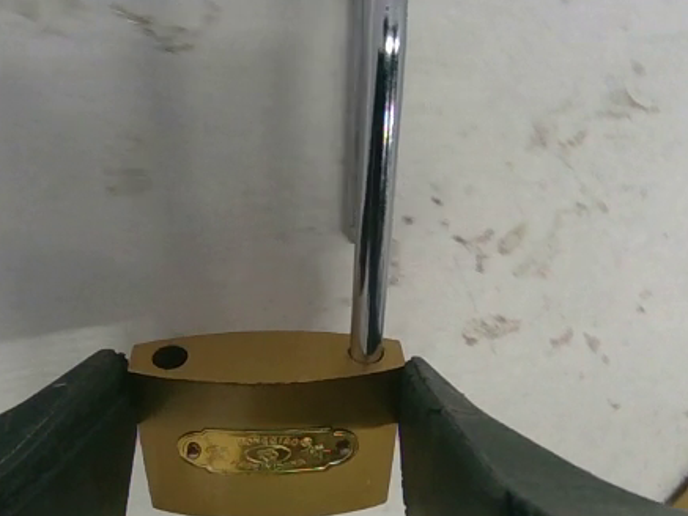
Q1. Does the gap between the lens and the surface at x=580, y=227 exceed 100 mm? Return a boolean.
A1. True

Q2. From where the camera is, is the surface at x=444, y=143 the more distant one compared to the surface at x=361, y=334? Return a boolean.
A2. True

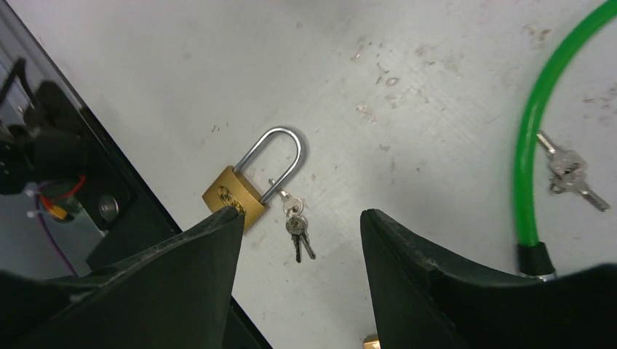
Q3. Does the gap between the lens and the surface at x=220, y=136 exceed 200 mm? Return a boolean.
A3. True

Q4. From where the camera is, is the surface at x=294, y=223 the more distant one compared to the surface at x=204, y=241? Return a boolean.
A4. True

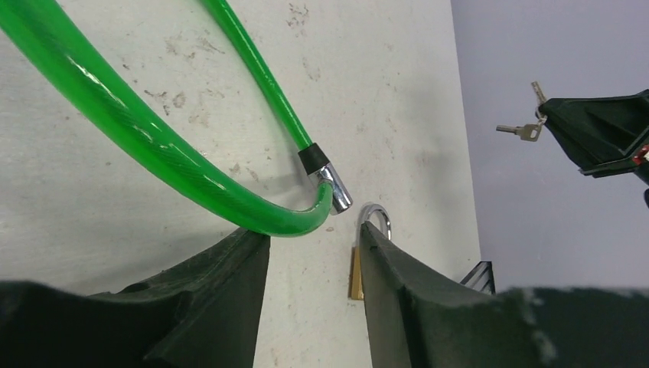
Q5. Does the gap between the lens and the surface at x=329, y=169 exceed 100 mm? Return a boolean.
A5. True

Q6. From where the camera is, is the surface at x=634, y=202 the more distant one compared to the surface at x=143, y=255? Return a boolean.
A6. True

